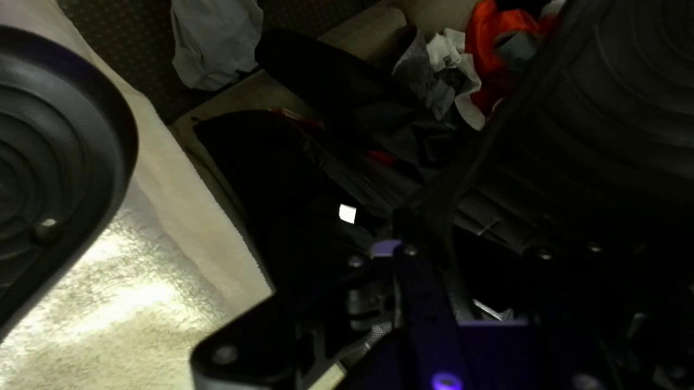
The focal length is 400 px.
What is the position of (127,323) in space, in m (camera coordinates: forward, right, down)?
(0.204, -0.114, 0.066)

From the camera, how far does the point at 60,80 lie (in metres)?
0.137

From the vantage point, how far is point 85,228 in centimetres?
15.4

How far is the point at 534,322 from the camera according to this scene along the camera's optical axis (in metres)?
0.088

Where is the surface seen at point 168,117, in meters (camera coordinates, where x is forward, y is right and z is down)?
(1.023, -0.464, -0.200)

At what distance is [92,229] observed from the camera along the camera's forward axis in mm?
154

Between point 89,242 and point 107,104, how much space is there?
55mm

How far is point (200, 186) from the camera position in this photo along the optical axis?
37.8 cm

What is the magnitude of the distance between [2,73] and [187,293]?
4.98 inches

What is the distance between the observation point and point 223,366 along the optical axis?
0.265 feet

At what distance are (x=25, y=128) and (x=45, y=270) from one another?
5.3cm

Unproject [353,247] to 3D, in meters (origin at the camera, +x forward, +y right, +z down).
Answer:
(0.816, 0.007, 0.107)

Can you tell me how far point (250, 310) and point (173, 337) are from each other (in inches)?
5.79

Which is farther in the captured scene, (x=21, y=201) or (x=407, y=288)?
(x=21, y=201)

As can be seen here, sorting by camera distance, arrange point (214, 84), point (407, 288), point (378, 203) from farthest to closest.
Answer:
point (214, 84), point (378, 203), point (407, 288)

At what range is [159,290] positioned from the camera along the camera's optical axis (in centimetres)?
20.4

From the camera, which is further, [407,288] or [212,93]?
[212,93]

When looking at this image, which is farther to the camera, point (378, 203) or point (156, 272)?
point (378, 203)

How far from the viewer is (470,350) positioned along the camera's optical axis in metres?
0.084

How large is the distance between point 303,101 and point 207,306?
2.068 feet

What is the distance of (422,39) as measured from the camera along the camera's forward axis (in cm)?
84.9

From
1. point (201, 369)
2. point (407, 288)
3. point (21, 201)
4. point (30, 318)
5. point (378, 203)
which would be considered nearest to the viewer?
point (201, 369)

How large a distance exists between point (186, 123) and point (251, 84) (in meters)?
0.176
